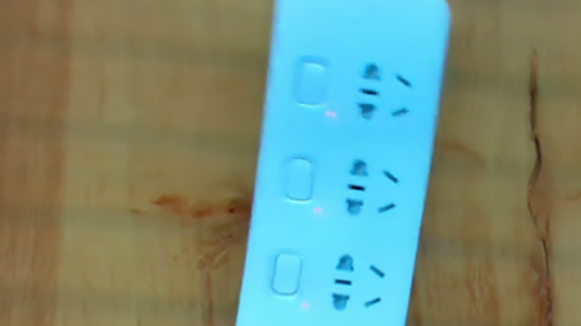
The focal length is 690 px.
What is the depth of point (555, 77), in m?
0.335
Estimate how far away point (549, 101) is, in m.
0.336
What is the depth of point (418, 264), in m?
0.336
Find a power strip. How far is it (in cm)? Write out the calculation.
Location: (360, 23)
Opposite edges: (257, 170), (425, 191)
Span in pixels = √((425 − 257)² + (191 − 170)²) = 169 px
Physical span ≈ 7.4 cm
Distance = focal length × physical span / span in pixels = 690 × 7.4 / 169 = 30.2 cm
